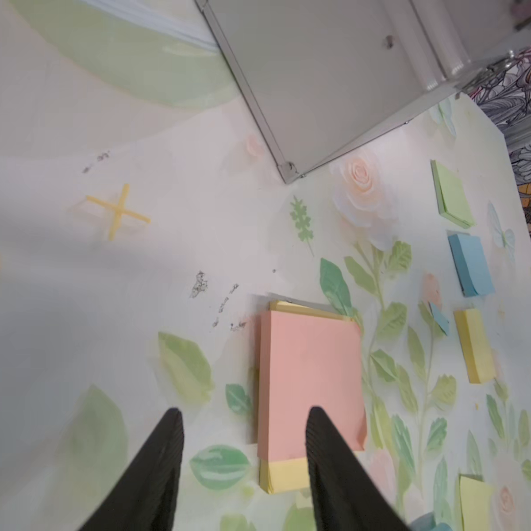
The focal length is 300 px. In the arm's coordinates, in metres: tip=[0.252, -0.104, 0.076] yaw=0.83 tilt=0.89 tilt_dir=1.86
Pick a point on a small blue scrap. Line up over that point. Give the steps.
Small blue scrap: at (467, 253)
Spot straight below the gripper: (170, 392)
Offset right in the image ≈ 0.392 m
Offset up in the image ≈ 0.130 m
Image right, in the arm's axes = (cos(yaw), sin(yaw)) = (cos(0.83), sin(0.83)) = (0.675, 0.738)
Image up, in the arm's axes = (-sin(yaw), cos(yaw)) = (-0.738, 0.675)
Move = offset right × image right + offset up × image up = 0.392 × (0.675, 0.738) + 0.130 × (-0.738, 0.675) = (0.169, 0.377) m
Target = tip + move = (0.252, -0.104) + (0.169, 0.377) = (0.421, 0.273) m
Length of the move = √(0.169² + 0.377²) = 0.413 m
Lined up to begin with (within 0.02 m)? 0.413 ≥ 0.02, so no
